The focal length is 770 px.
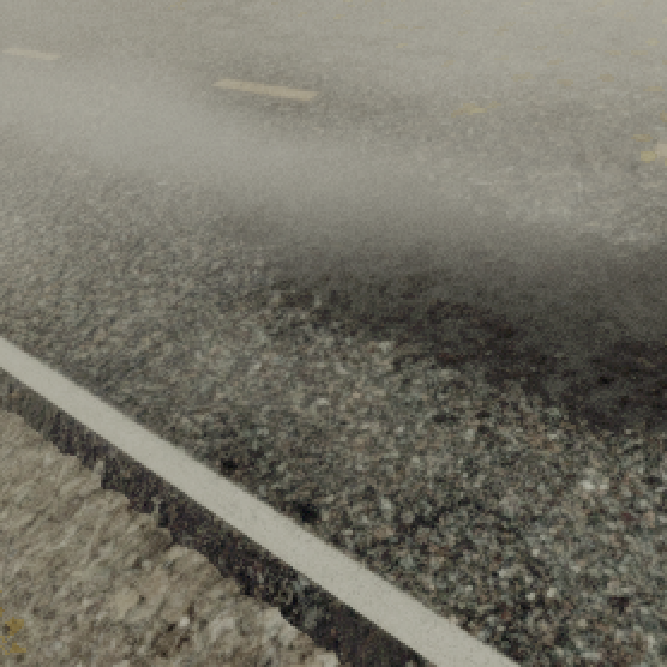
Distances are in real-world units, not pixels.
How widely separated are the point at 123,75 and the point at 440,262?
6052 millimetres

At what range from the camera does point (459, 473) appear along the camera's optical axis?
3.78m

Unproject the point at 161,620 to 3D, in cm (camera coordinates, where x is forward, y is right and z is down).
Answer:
(391, -78, 131)

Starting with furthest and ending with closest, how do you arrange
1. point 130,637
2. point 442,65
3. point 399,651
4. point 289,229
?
point 442,65
point 289,229
point 130,637
point 399,651

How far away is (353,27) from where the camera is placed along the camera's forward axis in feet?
28.5

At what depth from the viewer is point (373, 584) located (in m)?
3.54

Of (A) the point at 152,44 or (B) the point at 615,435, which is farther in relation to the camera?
(A) the point at 152,44

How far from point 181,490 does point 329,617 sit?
115 centimetres

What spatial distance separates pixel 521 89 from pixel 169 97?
13.1 ft

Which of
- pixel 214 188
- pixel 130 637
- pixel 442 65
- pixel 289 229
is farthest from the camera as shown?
pixel 442 65

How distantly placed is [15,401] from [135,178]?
253 centimetres

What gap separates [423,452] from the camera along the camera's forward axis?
12.9 ft

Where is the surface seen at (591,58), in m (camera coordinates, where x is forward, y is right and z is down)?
(6.53, 2.36, -2.51)

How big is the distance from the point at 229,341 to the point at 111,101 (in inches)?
194

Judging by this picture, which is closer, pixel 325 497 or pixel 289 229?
pixel 325 497

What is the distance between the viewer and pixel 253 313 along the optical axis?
5.14 metres

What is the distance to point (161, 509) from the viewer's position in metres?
4.32

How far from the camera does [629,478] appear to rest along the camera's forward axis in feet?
11.4

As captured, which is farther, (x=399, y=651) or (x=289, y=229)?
(x=289, y=229)

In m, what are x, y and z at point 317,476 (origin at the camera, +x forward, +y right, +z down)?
(4.05, -0.06, 0.69)

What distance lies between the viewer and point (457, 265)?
4864mm

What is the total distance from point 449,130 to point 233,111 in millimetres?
2498

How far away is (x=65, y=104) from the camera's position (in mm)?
9009
